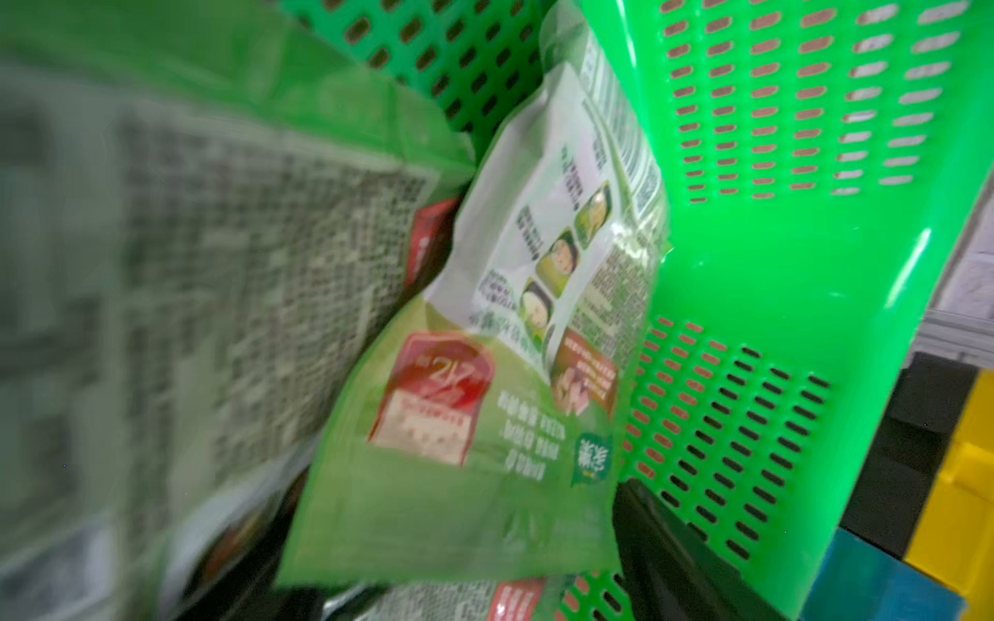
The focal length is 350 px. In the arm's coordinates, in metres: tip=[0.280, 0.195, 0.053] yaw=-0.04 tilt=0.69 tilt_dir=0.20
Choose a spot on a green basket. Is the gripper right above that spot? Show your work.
Green basket: pixel (780, 242)
Spot straight below the gripper: (484, 505)
Gap right in the picture: about 0.152 m
Gap up in the picture: about 0.056 m
Picture right, in the arm's axes = (cos(yaw), sin(yaw)) = (cos(-0.04), sin(-0.04)) = (0.999, -0.040)
Picture up, in the arm's axes = (-sin(yaw), cos(yaw)) = (0.040, 0.999)
Move = gap right * picture right + gap up * picture up = 0.152 * (0.999, -0.040) + 0.056 * (0.040, 0.999) = (0.154, 0.050) m
New position = tip + move = (0.280, 0.195) + (0.154, 0.050) = (0.434, 0.245) m
Distance to move = sqrt(0.154^2 + 0.050^2) = 0.162 m
Lined up (within 0.02 m)? 0.162 >= 0.02, so no
